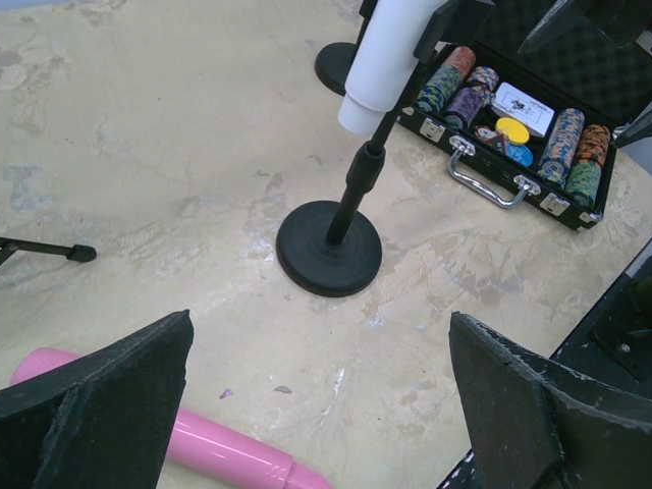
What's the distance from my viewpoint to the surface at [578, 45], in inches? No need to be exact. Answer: 24 in.
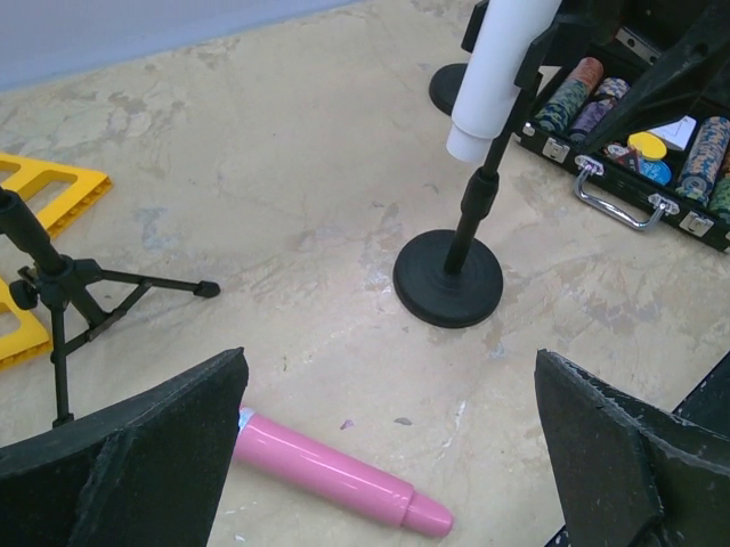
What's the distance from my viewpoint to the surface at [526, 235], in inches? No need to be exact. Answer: 21 in.
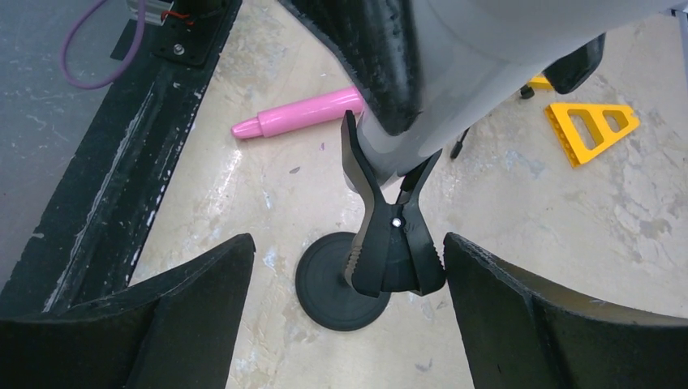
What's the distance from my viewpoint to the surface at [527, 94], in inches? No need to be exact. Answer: 20 in.
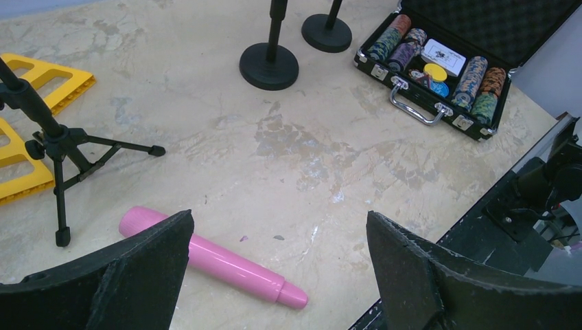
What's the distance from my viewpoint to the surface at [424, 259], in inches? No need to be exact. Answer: 3 in.
